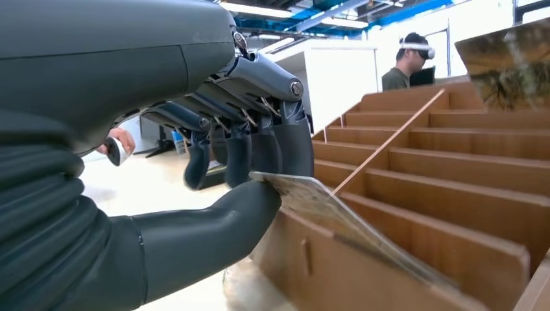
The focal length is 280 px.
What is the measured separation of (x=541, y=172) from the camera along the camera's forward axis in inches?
4.92

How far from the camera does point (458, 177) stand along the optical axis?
6.08 inches

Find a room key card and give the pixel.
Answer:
[338,221]
